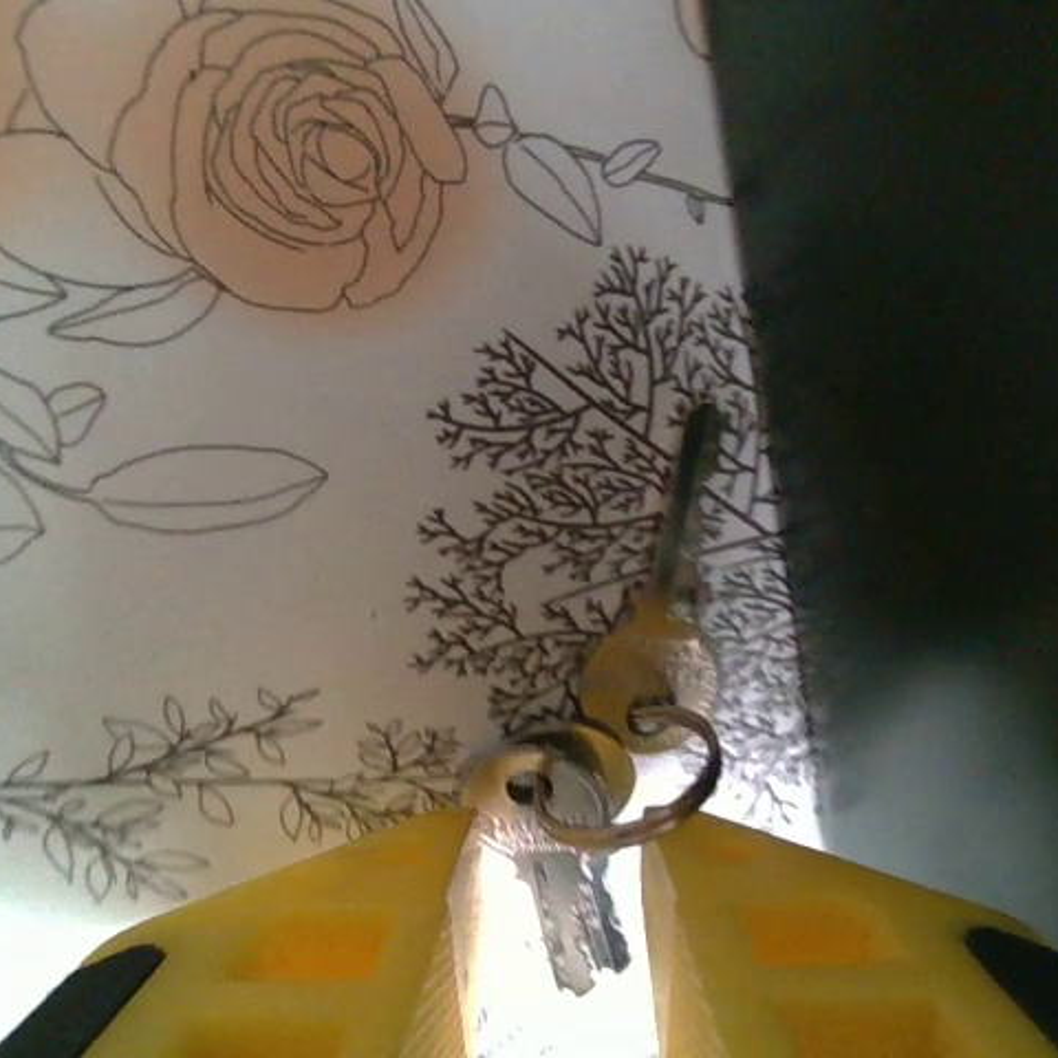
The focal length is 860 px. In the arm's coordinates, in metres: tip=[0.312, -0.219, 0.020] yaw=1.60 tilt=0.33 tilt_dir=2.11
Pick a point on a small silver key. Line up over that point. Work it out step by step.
Small silver key: pixel (565, 924)
Going straight down, the gripper lands at: (556, 828)
Offset right in the image ≈ 0.002 m
Offset up in the image ≈ -0.017 m
Image right, in the arm's axes = (cos(yaw), sin(yaw)) = (cos(1.60), sin(1.60)) = (-0.029, 1.000)
Image up, in the arm's axes = (-sin(yaw), cos(yaw)) = (-1.000, -0.029)
Move = offset right × image right + offset up × image up = 0.002 × (-0.029, 1.000) + (-0.017) × (-1.000, -0.029) = (0.017, 0.002) m
Goal = tip + move = (0.312, -0.219) + (0.017, 0.002) = (0.329, -0.217) m
Length of the move = √(0.017² + 0.002²) = 0.017 m
Lined up before moving (within 0.02 m)? 0.017 < 0.02, so yes
